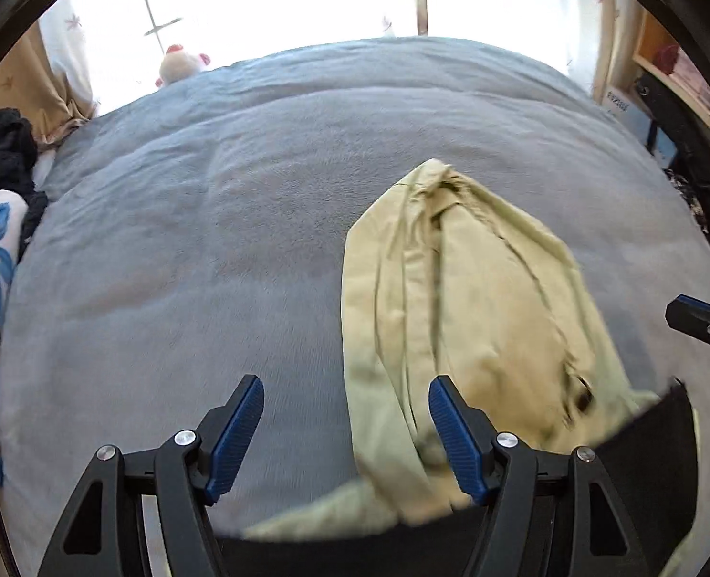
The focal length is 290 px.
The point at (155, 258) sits 260 mm from the camera.
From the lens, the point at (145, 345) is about 219 mm away.
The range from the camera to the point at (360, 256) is 236 mm.
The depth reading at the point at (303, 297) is 236 mm.
